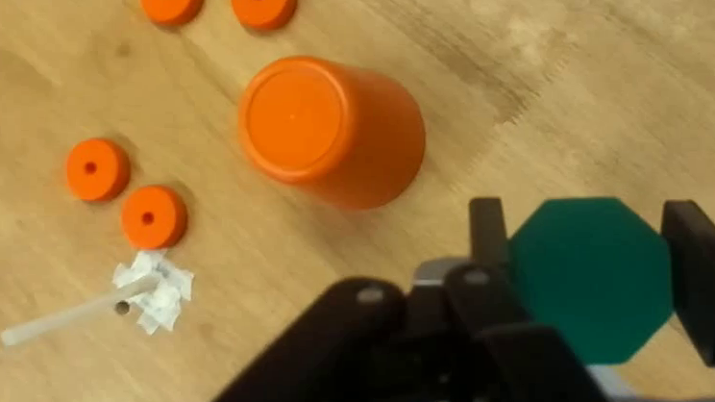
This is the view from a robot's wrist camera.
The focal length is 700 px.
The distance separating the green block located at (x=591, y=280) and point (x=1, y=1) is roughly 44 cm.
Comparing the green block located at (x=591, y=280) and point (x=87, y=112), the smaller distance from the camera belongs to the green block located at (x=591, y=280).
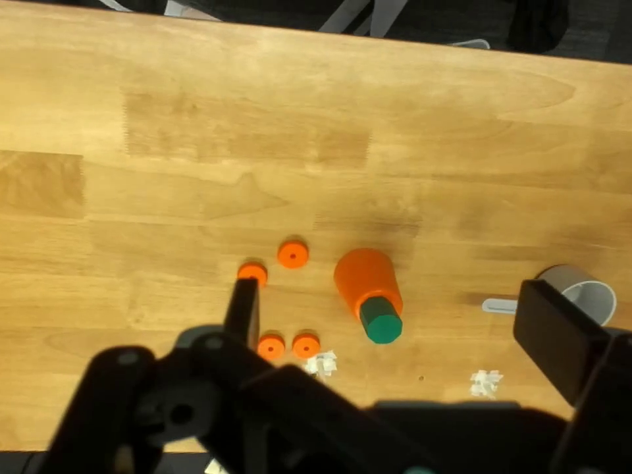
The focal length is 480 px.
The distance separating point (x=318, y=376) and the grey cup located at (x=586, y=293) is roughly 37 cm.
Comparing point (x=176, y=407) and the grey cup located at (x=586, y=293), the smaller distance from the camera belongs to point (x=176, y=407).
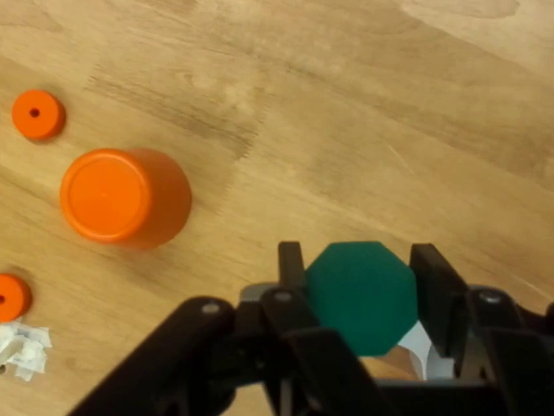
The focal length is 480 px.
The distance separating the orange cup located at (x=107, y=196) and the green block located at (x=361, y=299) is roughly 19 cm.
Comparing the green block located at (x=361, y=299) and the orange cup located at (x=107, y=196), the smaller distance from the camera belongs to the green block.
